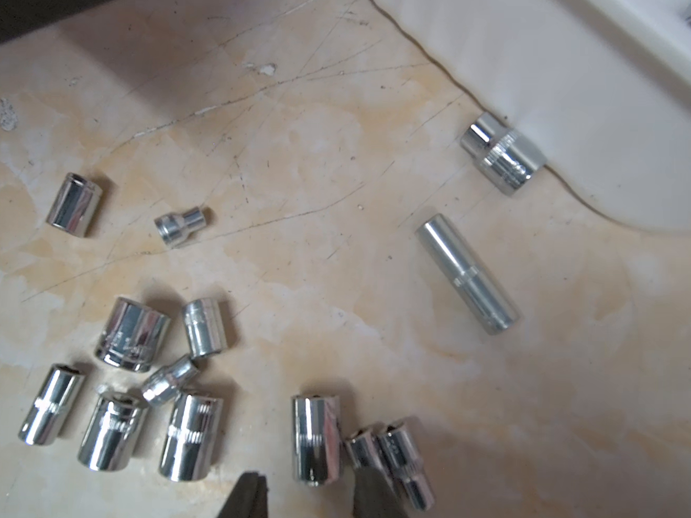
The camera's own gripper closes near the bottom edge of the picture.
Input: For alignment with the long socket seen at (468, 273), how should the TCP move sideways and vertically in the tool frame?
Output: Right: 0.063 m, up: 0.035 m.
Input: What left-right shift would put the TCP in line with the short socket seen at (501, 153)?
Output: Right: 0.073 m.
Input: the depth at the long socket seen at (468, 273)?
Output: About 0.137 m.
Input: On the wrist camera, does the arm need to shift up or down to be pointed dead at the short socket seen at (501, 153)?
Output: Up.
